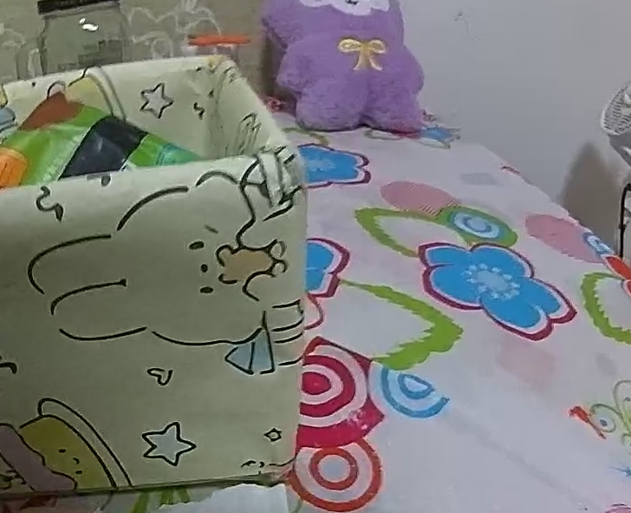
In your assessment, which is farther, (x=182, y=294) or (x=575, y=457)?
(x=575, y=457)

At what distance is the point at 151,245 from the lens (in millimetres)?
96

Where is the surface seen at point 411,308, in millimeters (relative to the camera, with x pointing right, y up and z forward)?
(42, -21, 231)

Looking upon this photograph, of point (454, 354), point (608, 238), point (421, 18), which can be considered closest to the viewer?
point (454, 354)

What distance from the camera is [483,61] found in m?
0.628

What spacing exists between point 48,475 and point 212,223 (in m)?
0.084

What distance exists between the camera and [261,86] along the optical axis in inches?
22.74

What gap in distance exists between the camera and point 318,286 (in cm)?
24.0

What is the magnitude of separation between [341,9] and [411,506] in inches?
17.04

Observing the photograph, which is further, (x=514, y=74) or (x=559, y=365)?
(x=514, y=74)

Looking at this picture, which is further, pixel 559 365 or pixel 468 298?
pixel 468 298

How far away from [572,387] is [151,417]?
0.541 ft

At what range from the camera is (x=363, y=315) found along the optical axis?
0.730 feet

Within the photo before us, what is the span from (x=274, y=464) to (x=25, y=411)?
0.069m

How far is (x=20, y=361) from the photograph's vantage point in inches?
3.91

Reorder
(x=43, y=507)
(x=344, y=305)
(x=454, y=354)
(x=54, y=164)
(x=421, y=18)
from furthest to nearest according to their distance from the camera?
1. (x=421, y=18)
2. (x=344, y=305)
3. (x=454, y=354)
4. (x=54, y=164)
5. (x=43, y=507)

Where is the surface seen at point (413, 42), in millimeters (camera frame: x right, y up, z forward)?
(124, 260, 598)

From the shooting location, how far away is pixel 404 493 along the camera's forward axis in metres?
0.146

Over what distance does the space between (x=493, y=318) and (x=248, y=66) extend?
1.429 feet

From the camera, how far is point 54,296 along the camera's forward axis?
94mm

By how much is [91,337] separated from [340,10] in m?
0.436

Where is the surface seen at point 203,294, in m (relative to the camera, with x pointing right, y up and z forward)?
(-0.022, -0.007, 0.105)

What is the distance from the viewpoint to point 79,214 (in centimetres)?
8.8
